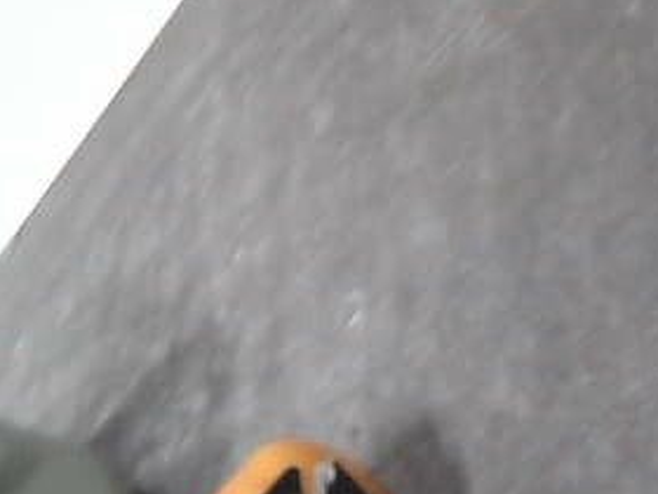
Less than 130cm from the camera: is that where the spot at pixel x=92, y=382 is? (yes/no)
Yes.
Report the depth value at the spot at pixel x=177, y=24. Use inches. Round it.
It's 31in away.
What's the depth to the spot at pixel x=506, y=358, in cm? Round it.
It's about 30cm away.
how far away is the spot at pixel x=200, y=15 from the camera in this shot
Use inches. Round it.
The camera is 29in from the spot at pixel x=200, y=15.
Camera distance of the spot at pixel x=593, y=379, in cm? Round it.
Around 27cm.
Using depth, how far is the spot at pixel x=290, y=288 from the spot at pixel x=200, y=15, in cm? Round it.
~36cm
